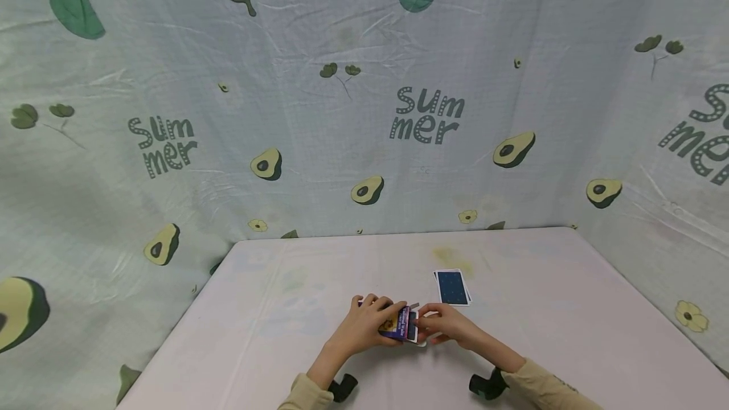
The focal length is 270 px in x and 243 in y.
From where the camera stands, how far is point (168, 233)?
0.585 metres

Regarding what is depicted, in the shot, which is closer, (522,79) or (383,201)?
(522,79)

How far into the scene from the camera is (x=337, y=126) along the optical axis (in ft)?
2.057

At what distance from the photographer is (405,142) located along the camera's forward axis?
64.5 cm

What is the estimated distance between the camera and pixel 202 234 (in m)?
0.720

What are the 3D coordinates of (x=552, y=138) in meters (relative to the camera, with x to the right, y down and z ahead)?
(0.422, -0.170, 0.623)

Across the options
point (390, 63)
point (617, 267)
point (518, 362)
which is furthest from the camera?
point (617, 267)

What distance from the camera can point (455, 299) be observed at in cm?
59.1

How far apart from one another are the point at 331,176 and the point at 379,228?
226 millimetres

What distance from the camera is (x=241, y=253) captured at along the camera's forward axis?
0.789 metres

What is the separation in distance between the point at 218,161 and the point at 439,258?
2.020ft

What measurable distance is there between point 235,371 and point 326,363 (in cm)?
21.9

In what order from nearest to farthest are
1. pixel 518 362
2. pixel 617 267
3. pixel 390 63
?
pixel 518 362
pixel 390 63
pixel 617 267

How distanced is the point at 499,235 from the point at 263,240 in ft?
2.251

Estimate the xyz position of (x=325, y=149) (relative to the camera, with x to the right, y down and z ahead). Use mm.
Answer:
(-102, -150, 661)

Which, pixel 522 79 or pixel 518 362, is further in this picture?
pixel 522 79

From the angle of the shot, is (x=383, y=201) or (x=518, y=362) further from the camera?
(x=383, y=201)

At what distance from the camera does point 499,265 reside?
65.6 cm

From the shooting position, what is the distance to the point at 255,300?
0.632 meters

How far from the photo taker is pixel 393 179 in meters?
0.702

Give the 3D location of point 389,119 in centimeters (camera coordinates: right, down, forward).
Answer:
(4.9, -21.4, 61.2)

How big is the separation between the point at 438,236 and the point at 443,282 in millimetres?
178

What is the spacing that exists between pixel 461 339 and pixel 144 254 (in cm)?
61.4
